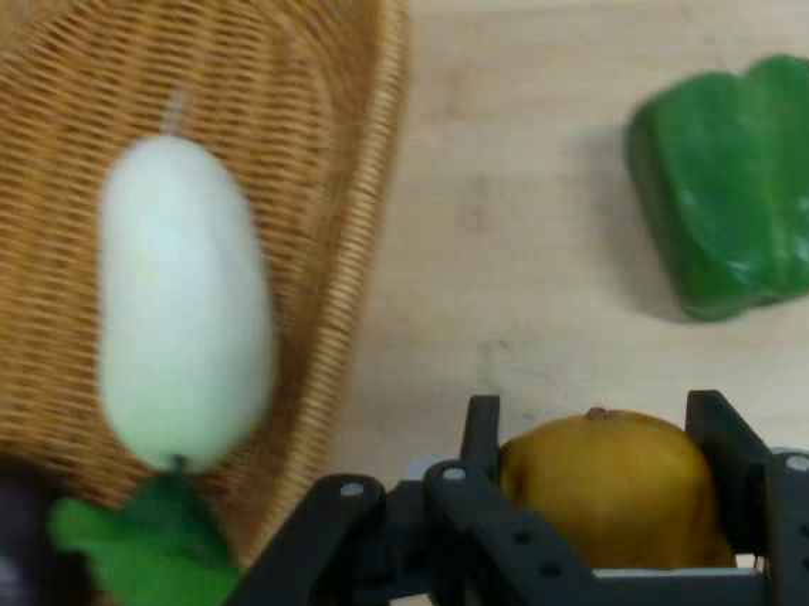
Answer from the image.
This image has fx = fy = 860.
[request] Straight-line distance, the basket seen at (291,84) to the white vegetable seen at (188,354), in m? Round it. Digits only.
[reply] 0.13
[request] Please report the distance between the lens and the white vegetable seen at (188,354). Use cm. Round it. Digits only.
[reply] 29
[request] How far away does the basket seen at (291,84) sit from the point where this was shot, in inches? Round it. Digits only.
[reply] 14
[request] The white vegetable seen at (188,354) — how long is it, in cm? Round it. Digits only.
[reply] 12
